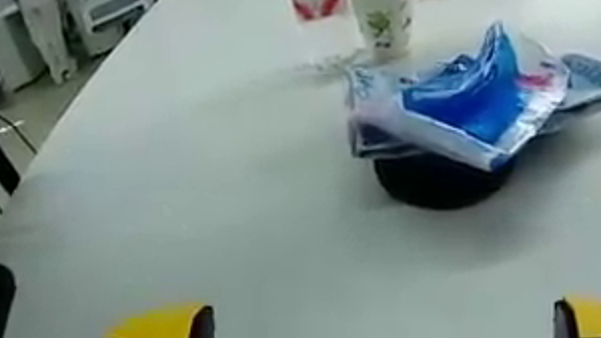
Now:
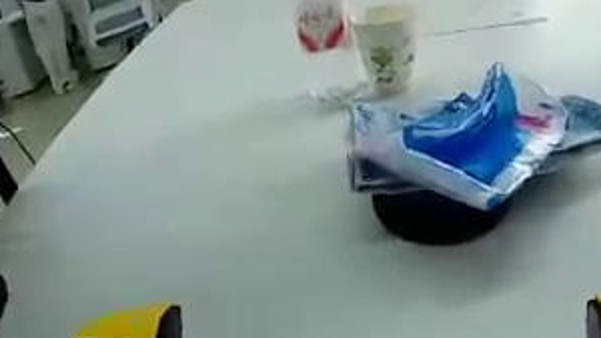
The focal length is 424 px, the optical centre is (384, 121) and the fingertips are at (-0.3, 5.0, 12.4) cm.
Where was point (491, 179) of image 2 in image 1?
[495, 139]
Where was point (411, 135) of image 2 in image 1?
[411, 97]
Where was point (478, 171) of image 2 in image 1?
[481, 131]
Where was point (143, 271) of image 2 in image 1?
[149, 254]
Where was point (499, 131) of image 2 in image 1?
[501, 91]
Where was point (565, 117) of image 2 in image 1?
[567, 75]
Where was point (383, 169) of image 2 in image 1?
[384, 133]
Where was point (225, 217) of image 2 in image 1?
[228, 191]
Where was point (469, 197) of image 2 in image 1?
[472, 157]
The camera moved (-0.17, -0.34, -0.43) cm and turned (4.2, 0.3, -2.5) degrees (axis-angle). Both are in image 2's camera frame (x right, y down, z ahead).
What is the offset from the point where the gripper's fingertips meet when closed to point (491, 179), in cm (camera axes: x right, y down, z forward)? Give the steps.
Match in image 1: (495, 139)
Lens distortion: small
Without the rotation = (495, 139) rotated by (-4.2, -0.3, 2.5) degrees = (492, 175)
Shift in y = 175 − 179 = -4 px, too small to triangulate
Depth ≈ 23.1 cm
Right of the camera ≈ 6.0 cm
Down from the camera ≈ 3.2 cm
From the fingertips = (right, down, depth) − fingertips = (6.0, 3.2, 23.1) − (-0.3, 5.0, 12.4) = (6.3, -1.8, 10.7) cm
Between the fingers? no
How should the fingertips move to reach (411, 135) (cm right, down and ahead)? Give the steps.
Match in image 1: (411, 97)
Lens distortion: small
Without the rotation = (411, 97) rotated by (-4.2, -0.3, 2.5) degrees = (409, 129)
Shift in y = 129 − 135 = -6 px, too small to triangulate
Depth ≈ 23.6 cm
Right of the camera = (x − centre x) × depth ÷ focal length = (411 − 384) × 23.6 ÷ 424 = 1.5 cm
Down from the camera = (y − centre y) × depth ÷ focal length = (135 − 121) × 23.6 ÷ 424 = 0.8 cm
From the fingertips = (right, down, depth) − fingertips = (1.5, 0.8, 23.6) − (-0.3, 5.0, 12.4) = (1.8, -4.2, 11.2) cm
Between the fingers? no
